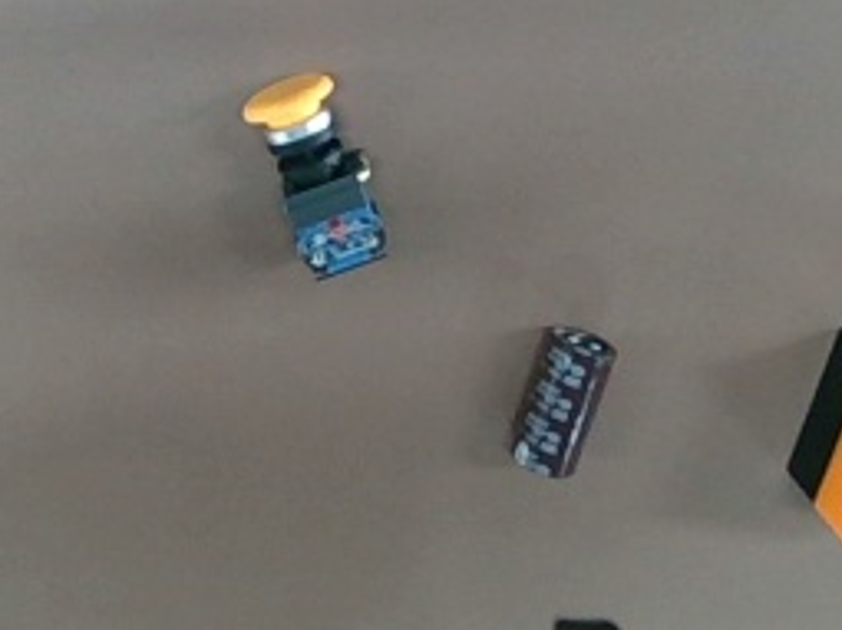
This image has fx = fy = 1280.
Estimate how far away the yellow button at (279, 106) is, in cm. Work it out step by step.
Real span ≈ 3.8 cm
Opposite edges: (247, 123), (333, 80)
Span in pixels = √((333 - 247)² + (123 - 80)²) = 96 px
Distance = focal length × real span / span in pixels = 1280 × 3.8 / 96 = 50.7 cm
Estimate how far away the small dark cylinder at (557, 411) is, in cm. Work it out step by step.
Real span ≈ 6.6 cm
Opposite edges: (537, 473), (584, 332)
Span in pixels = √((584 - 537)² + (473 - 332)²) = 149 px
Distance = focal length × real span / span in pixels = 1280 × 6.6 / 149 = 56.7 cm
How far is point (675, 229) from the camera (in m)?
0.559
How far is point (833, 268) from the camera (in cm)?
56.5
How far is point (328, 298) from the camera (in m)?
0.565
